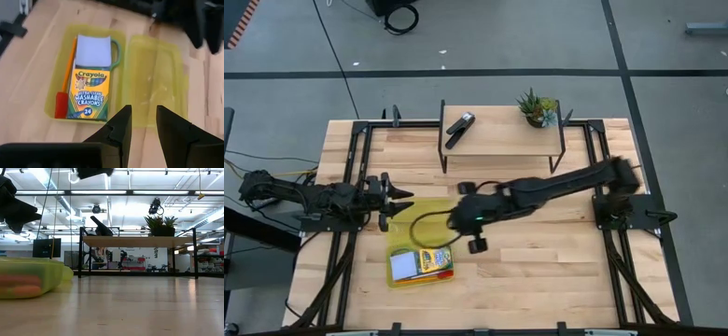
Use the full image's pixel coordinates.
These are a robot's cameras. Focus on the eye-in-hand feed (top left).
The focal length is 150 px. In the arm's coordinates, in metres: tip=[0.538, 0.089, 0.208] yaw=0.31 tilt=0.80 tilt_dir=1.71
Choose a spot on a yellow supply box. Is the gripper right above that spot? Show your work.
Yellow supply box: at (117, 95)
Where the gripper would land: (118, 137)
Offset right in the image ≈ -0.007 m
Offset up in the image ≈ 0.085 m
Image right, in the arm's axes = (cos(yaw), sin(yaw)) = (cos(0.31), sin(0.31)) = (0.952, 0.305)
Image up, in the arm's axes = (-sin(yaw), cos(yaw)) = (-0.305, 0.952)
Move = offset right · image right + offset up · image up = -0.007 · (0.952, 0.305) + 0.085 · (-0.305, 0.952) = (-0.033, 0.079) m
Target = tip + move = (0.538, 0.089) + (-0.033, 0.079) = (0.505, 0.168) m
Distance to move = √((-0.033)² + 0.079²) = 0.086 m
Lined up (within 0.02 m)? 0.086 ≥ 0.02, so no
